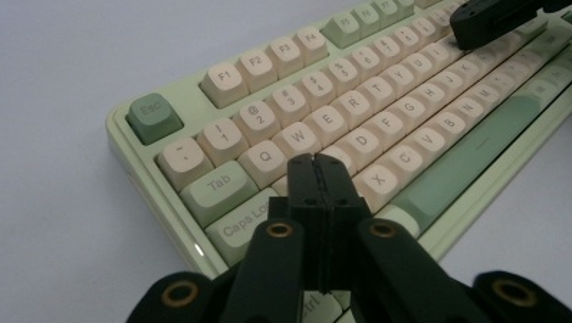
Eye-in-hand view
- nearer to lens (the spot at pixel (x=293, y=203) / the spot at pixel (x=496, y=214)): the spot at pixel (x=293, y=203)
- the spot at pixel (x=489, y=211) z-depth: 17 cm
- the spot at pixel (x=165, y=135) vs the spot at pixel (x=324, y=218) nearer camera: the spot at pixel (x=324, y=218)
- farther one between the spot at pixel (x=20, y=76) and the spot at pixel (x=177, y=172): the spot at pixel (x=20, y=76)
